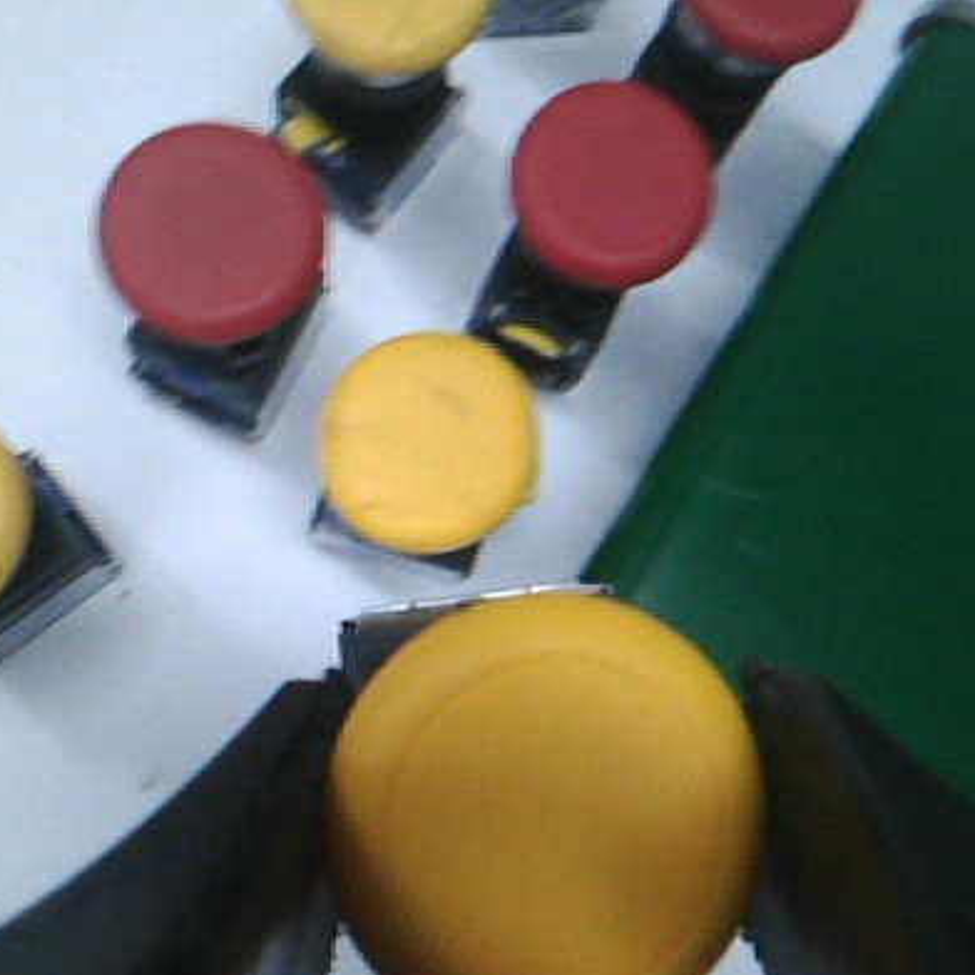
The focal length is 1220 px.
Edge to edge, how wide is the red button at (210, 222)? Give it in centimeters. Roughly is fine. -> 4 cm
How far is the red button at (210, 222) from where the picture was taken? Give it in centimeters. Roughly is fine. -> 21 cm
